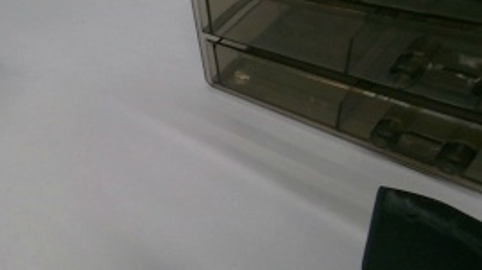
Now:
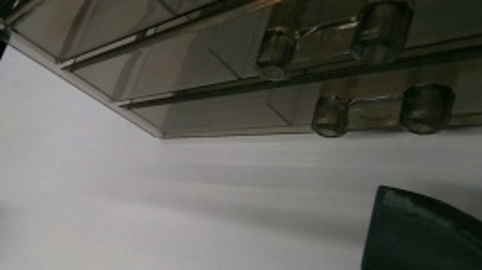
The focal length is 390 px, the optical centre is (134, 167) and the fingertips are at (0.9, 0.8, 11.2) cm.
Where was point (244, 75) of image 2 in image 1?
[351, 73]
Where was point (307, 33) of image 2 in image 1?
[436, 67]
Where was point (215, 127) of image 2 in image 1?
[272, 100]
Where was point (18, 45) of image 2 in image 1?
out of view
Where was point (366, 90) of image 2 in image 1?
[420, 127]
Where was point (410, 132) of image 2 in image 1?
[437, 168]
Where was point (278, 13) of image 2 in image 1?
[424, 43]
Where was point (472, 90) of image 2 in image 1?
out of view
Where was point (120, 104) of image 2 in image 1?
[210, 38]
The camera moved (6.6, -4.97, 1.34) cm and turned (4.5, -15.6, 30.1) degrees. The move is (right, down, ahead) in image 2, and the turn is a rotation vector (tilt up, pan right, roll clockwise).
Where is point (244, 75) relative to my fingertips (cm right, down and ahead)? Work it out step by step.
Same point in image 1: (351, 73)
Lens distortion: small
Corrected for the turn = (351, 73) rotated by (-4.5, 15.6, -30.1) degrees = (415, -52)
Disparity in x = 415 - 244 = 171 px
Pixels from centre = 415 - 134 = 281 px
Depth = (focal length × move right - pixels from centre × move ahead) / disparity = (390 × 6.6 - 281 × 1.34) / 171 = (2574 - 376.54) / 171 = 2197.46 / 171 = 12.9 cm
Right of the camera = (x - centre x) × depth / focal length = (244 - 134) × 12.9 / 390 = 3.6 cm
Down from the camera = (y - centre y) × depth / focal length = (75 - 167) × 12.9 / 390 = -3.0 cm
Offset = (right, down, depth) - fingertips = (3.6, -3.0, 12.9) - (0.9, 0.8, 11.2) = (2.7, -3.8, 1.7) cm
Would closing now pinch that exact spot? no
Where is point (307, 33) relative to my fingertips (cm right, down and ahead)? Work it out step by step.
Same point in image 1: (436, 67)
Lens distortion: small
Corrected for the turn = (436, 67) rotated by (-4.5, 15.6, -30.1) degrees = (515, -124)
Disparity in x = 515 - 307 = 208 px
Pixels from centre = 515 - 134 = 381 px
Depth = (focal length × move right - pixels from centre × move ahead) / disparity = (390 × 6.6 - 381 × 1.34) / 208 = (2574 - 510.54) / 208 = 2063.46 / 208 = 9.9 cm
Right of the camera = (x - centre x) × depth / focal length = (307 - 134) × 9.9 / 390 = 4.4 cm
Down from the camera = (y - centre y) × depth / focal length = (33 - 167) × 9.9 / 390 = -3.4 cm
Offset = (right, down, depth) - fingertips = (4.4, -3.4, 9.9) - (0.9, 0.8, 11.2) = (3.5, -4.2, -1.3) cm
Would closing now pinch that exact spot? no
